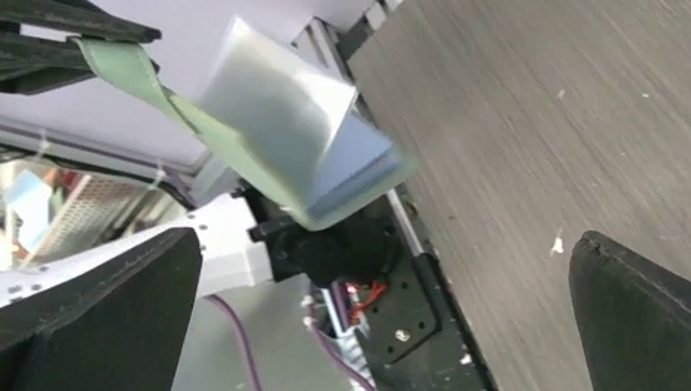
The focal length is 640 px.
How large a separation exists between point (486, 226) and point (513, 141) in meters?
0.073

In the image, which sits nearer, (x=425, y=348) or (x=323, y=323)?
(x=425, y=348)

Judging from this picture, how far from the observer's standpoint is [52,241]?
40.16 inches

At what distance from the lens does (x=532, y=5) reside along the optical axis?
1.749 feet

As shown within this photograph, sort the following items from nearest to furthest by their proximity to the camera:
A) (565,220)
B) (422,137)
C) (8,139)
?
(565,220) → (422,137) → (8,139)

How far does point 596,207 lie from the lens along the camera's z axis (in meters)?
0.456

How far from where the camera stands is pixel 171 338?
0.453ft

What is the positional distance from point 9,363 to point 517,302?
0.448 metres

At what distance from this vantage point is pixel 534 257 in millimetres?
487

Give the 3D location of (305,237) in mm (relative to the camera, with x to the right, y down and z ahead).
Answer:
(-29, 31, 498)

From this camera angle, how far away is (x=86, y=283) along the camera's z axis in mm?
112

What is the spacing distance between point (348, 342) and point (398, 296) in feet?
0.258

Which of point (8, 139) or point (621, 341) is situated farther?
point (8, 139)

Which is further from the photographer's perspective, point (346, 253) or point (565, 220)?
point (346, 253)

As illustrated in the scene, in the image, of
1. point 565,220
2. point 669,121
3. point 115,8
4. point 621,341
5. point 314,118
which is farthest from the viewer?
point 115,8

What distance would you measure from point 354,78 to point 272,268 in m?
0.269

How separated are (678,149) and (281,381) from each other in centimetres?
44.5

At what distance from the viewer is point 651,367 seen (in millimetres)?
102

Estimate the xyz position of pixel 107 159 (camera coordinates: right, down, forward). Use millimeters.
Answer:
(-291, -45, 812)

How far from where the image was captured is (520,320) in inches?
19.08

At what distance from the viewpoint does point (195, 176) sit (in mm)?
886

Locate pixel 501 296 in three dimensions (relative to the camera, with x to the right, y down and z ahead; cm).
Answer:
(12.4, 7.9, 50.2)

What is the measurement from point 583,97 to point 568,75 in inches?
1.00
